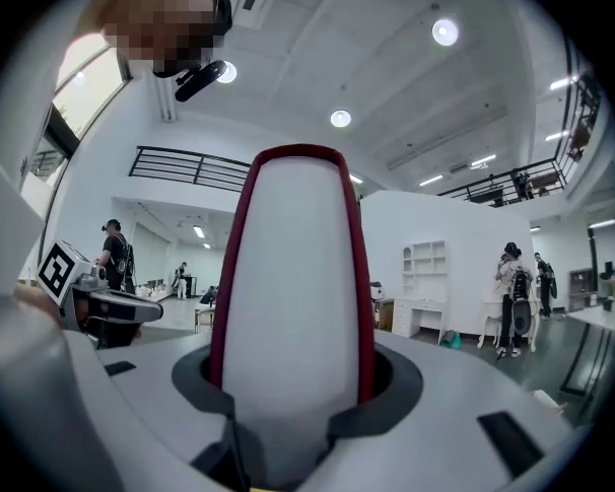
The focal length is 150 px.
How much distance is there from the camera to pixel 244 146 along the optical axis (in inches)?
131.91

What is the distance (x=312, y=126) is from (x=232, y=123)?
2.557 metres

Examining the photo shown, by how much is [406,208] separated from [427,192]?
5.434 metres

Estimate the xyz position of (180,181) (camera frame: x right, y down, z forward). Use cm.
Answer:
(-253.4, -132.3, 237.3)

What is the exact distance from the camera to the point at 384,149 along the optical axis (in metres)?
5.457

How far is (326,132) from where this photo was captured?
4.680m

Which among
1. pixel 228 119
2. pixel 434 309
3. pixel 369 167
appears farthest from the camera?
pixel 369 167

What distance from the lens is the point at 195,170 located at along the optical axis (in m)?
2.650

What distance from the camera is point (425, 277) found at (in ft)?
9.166

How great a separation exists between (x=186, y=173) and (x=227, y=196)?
1.104 m

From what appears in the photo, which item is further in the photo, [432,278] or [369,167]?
[369,167]

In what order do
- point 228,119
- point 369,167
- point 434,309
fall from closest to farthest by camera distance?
point 434,309, point 228,119, point 369,167

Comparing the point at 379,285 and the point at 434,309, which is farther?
the point at 379,285

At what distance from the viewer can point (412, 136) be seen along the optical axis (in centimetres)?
445.7

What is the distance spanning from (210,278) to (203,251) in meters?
1.360

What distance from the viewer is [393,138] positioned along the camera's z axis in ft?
15.683

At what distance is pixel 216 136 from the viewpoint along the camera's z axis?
9.811 ft

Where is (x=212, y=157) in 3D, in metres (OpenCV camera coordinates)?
(-2.095, -1.994, 2.796)

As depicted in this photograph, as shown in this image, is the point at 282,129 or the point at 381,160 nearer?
the point at 282,129

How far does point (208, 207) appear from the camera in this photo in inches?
102.32

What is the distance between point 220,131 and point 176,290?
712.9 cm

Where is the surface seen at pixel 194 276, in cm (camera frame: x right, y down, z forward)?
(-532.5, 143.6, 610.5)

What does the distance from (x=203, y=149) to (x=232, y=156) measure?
740 mm
